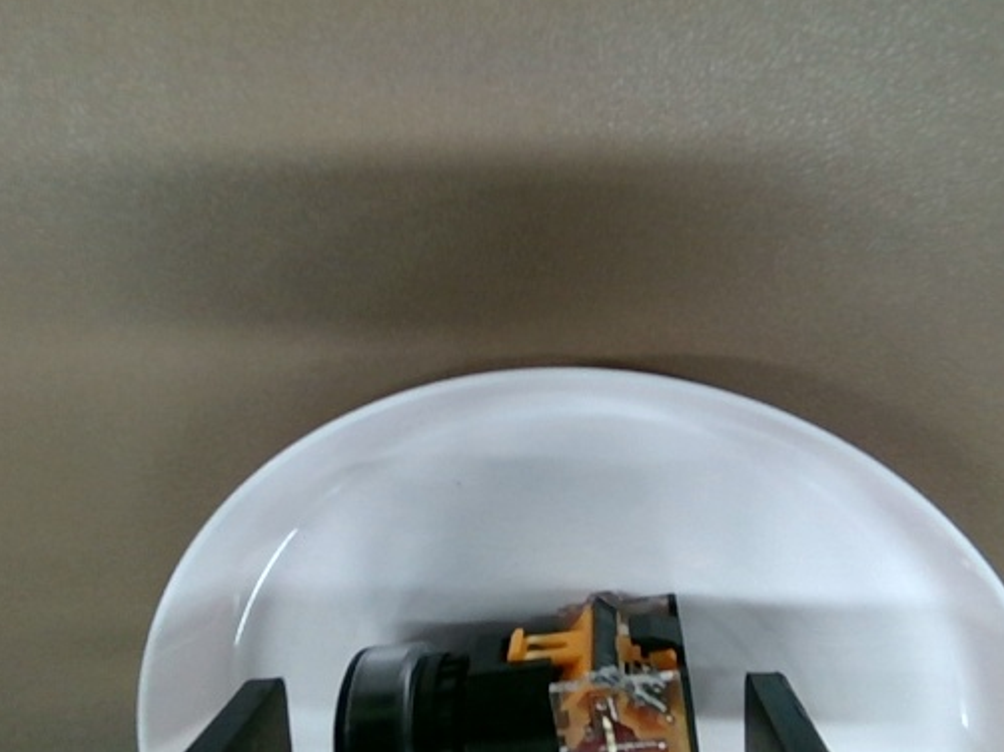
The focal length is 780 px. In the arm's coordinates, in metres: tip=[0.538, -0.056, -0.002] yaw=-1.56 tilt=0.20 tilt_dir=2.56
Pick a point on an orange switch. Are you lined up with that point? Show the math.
Orange switch: at (521, 737)
Going straight down, the gripper lands at: (516, 688)
Gap right in the picture ≈ 0.006 m
Gap up in the picture ≈ 0.010 m (measured parallel to the ground, though from here the point appears below the landing spot)
Picture right, in the arm's axes = (cos(yaw), sin(yaw)) = (cos(-1.56), sin(-1.56)) = (0.011, -1.000)
Picture up, in the arm's axes = (-sin(yaw), cos(yaw)) = (1.000, 0.011)
Move = gap right * picture right + gap up * picture up = 0.006 * (0.011, -1.000) + 0.010 * (1.000, 0.011) = (0.010, -0.006) m
Target = tip + move = (0.538, -0.056) + (0.010, -0.006) = (0.548, -0.062) m
Length of the move = sqrt(0.010^2 + (-0.006)^2) = 0.012 m
Lined up (within 0.02 m)? 0.012 < 0.02, so yes
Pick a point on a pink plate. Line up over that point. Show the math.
Pink plate: at (603, 415)
Going straight down, the gripper lands at: (516, 688)
Gap right in the picture ≈ 0.019 m
Gap up in the picture ≈ 0.062 m
Picture right, in the arm's axes = (cos(yaw), sin(yaw)) = (cos(-1.56), sin(-1.56)) = (0.011, -1.000)
Picture up, in the arm's axes = (-sin(yaw), cos(yaw)) = (1.000, 0.011)
Move = gap right * picture right + gap up * picture up = 0.019 * (0.011, -1.000) + 0.062 * (1.000, 0.011) = (0.062, -0.018) m
Target = tip + move = (0.538, -0.056) + (0.062, -0.018) = (0.600, -0.074) m
Length of the move = sqrt(0.062^2 + (-0.018)^2) = 0.065 m
Lined up already (within 0.02 m)? 0.065 >= 0.02, so no
